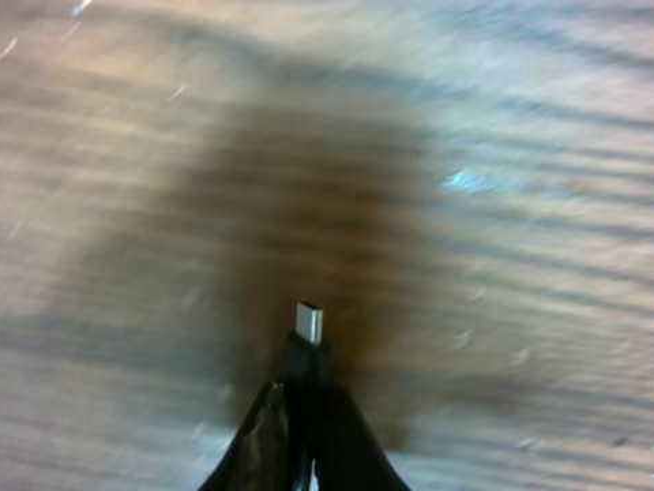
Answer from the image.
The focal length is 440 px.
Relative to the camera, point (519, 362) sits at a depth of 0.095 meters.
Point (525, 253) is at a depth of 0.092 meters.
The distance separating point (525, 201) and point (519, 362) is roughly 0.034 meters.
The depth of point (458, 68) is 0.087 meters.
The 3D distance between point (439, 225) and point (183, 214) comes to 0.054 meters.
Straight-line distance, point (525, 253) to point (458, 68): 0.040 meters.
